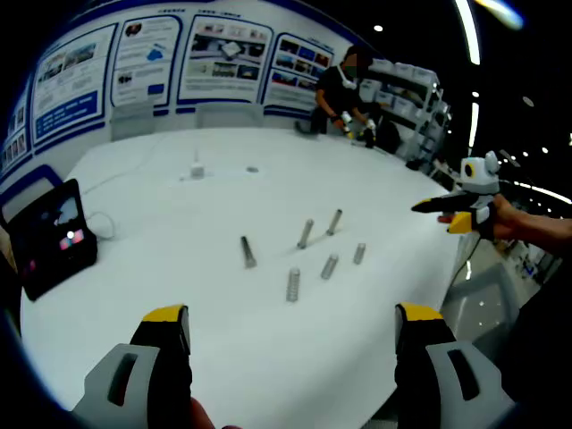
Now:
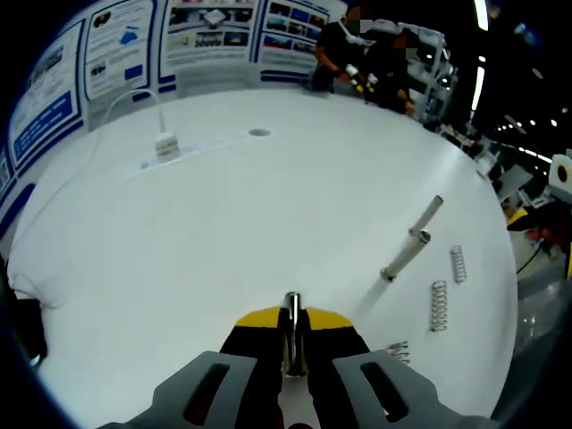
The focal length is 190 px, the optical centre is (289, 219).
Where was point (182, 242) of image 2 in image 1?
[207, 218]
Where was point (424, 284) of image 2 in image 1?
[327, 254]
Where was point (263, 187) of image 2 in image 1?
[249, 200]
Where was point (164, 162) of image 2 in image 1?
[195, 179]
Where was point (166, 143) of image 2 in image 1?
[198, 169]
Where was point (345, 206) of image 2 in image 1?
[290, 213]
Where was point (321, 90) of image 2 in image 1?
[313, 132]
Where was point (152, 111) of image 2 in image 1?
[177, 135]
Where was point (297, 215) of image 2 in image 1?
[263, 214]
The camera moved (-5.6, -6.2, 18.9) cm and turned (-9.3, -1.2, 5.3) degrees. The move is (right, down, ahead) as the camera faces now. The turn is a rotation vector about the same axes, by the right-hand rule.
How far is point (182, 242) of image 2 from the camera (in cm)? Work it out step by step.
Match in image 1: (207, 218)
Lens distortion: too large to triangulate
Depth by eye ≈ 14.6 cm
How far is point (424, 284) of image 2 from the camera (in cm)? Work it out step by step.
Match in image 1: (327, 254)
Lens distortion: too large to triangulate
Depth by eye ≈ 14.4 cm
